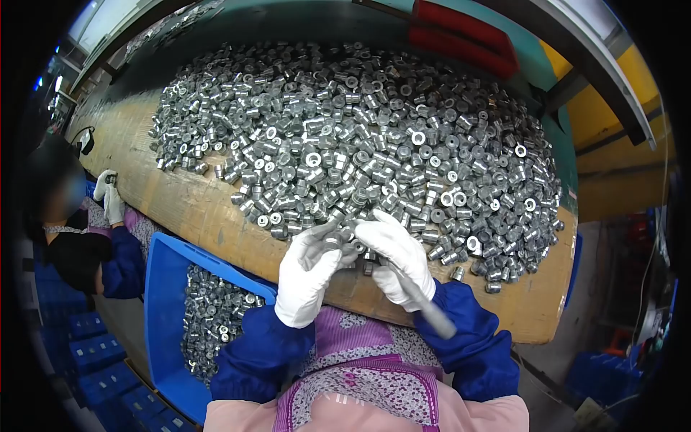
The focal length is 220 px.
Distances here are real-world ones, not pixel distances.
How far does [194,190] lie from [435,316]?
49.0cm

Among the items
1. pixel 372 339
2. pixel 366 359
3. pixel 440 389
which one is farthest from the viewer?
pixel 372 339

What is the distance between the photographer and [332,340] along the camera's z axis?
1.258 ft

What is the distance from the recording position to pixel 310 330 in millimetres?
299

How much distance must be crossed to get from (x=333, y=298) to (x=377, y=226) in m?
0.167

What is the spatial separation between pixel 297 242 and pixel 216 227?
22.6 cm

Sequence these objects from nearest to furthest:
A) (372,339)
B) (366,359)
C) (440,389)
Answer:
(440,389) → (366,359) → (372,339)

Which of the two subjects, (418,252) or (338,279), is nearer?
(418,252)

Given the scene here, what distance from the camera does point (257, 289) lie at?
349 mm

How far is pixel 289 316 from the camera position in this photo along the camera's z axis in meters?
0.244

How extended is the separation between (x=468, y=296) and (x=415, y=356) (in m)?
0.193

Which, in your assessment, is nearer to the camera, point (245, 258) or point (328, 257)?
point (328, 257)

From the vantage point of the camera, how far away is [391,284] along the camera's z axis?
8.67 inches

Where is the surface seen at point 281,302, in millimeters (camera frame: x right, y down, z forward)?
(-82, 99, 251)

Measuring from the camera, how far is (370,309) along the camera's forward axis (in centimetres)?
35.0

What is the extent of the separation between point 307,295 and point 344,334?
207mm

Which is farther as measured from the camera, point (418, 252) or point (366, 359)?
point (366, 359)

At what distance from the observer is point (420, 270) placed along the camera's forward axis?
0.776ft

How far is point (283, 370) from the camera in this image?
29.8cm

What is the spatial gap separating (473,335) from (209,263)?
45.9cm

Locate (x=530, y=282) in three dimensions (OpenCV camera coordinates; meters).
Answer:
(0.383, 0.126, 0.333)

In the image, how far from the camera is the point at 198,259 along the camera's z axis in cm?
35.4

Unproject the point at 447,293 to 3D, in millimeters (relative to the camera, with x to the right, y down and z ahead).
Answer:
(145, 104, 287)
